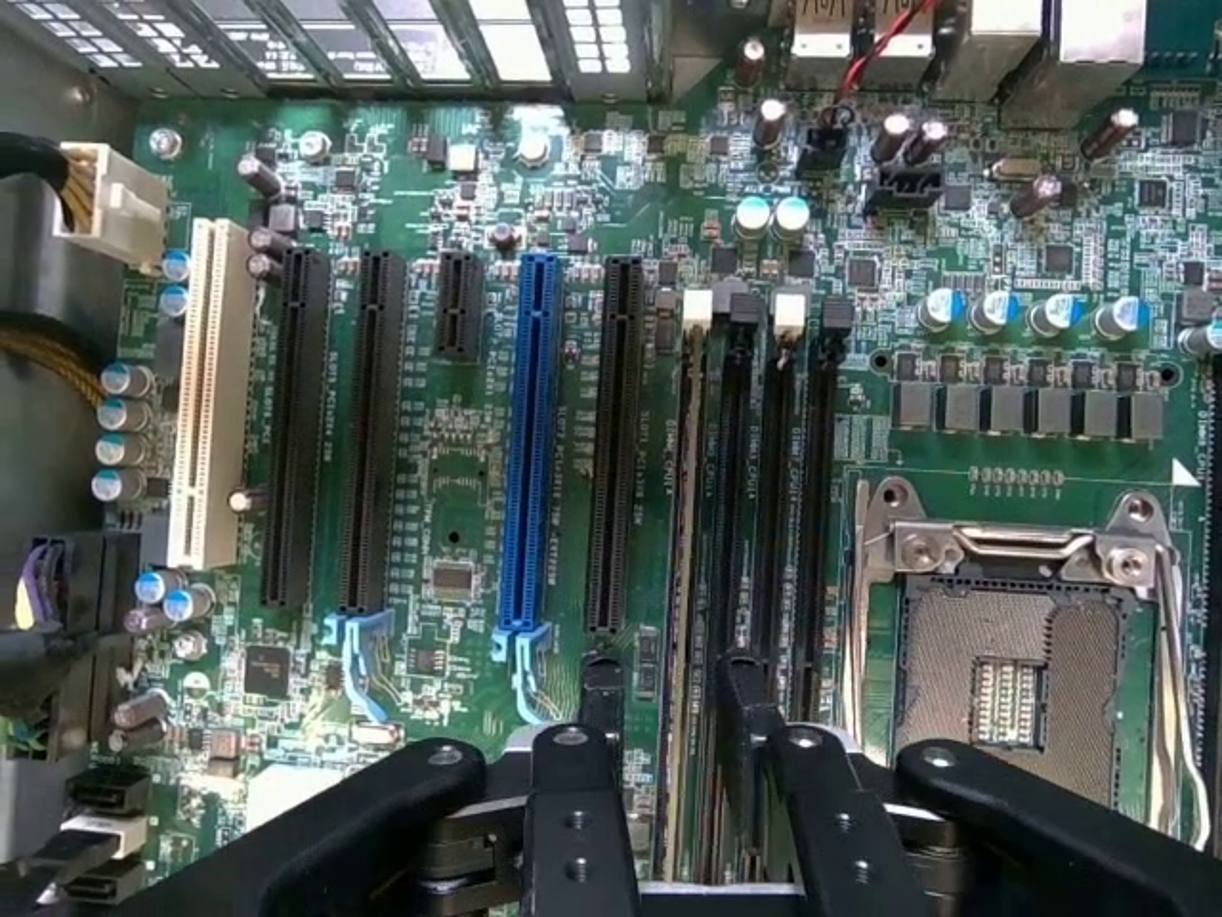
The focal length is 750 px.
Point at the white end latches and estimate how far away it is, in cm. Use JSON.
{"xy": [695, 308], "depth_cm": 16.8}
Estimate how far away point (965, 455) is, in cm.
17.9
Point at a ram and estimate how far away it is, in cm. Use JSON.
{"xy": [680, 574], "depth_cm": 18.2}
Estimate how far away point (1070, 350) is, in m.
0.178
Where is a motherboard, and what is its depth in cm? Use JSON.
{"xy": [442, 533], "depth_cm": 19.1}
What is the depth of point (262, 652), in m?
0.193
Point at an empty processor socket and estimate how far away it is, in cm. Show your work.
Pixel: (1012, 667)
Endpoints: (899, 680), (1114, 694)
Apparent size = √((1114 - 899)² + (694 - 680)²) = 215 px
Actual size ≈ 4.9 cm
Distance = focal length × actual size / apparent size = 750 × 4.9 / 215 = 17.1 cm
